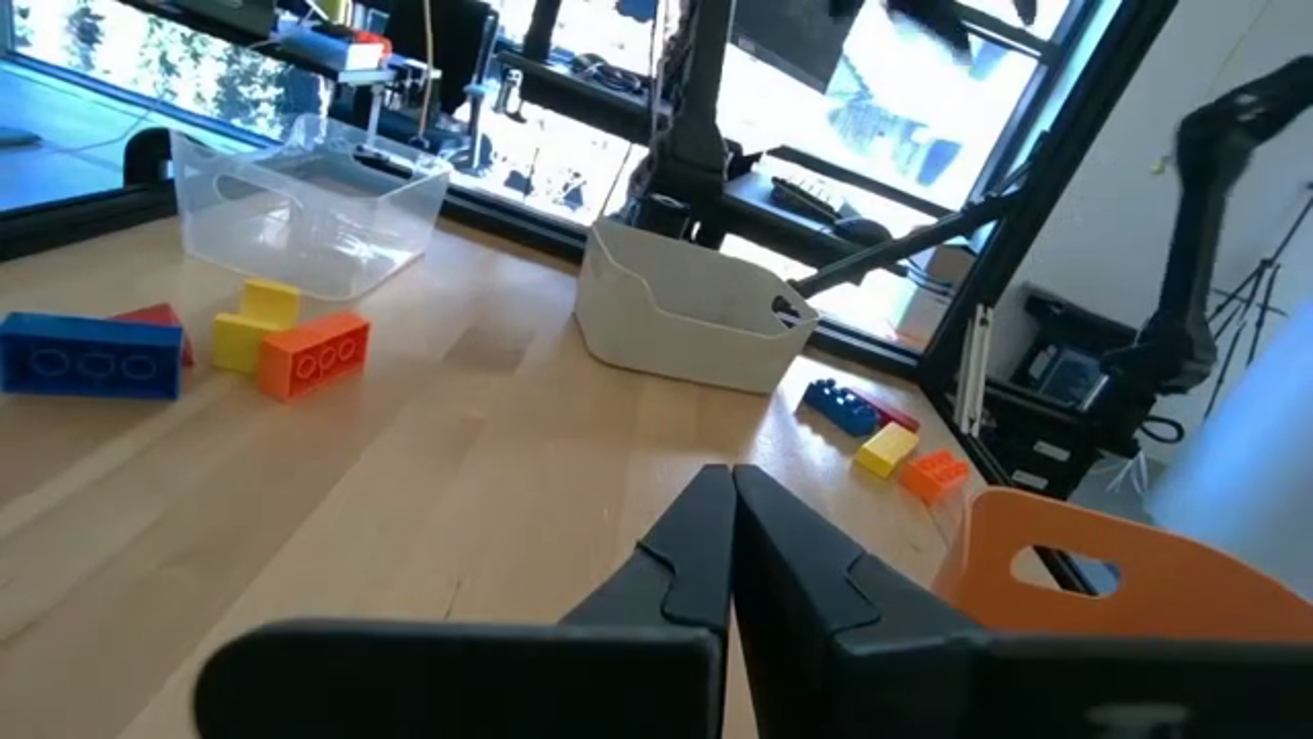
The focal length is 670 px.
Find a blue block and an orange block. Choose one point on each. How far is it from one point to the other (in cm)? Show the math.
Blue block: pixel (70, 356), depth ≈ 31.3 cm
Orange block: pixel (312, 356), depth ≈ 38.0 cm
Offset across the image ≈ 8.1 cm
Depth offset = 38.0 - 31.3 = 6.7 cm
Straight-line distance = √(offset across the image² + depth offset²) = √(8.1² + 6.7²) = 10.5 cm
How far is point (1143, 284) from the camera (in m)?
3.357
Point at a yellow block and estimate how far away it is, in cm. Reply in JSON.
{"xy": [891, 444], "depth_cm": 56.3}
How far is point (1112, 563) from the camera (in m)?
0.321
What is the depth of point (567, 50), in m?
1.300
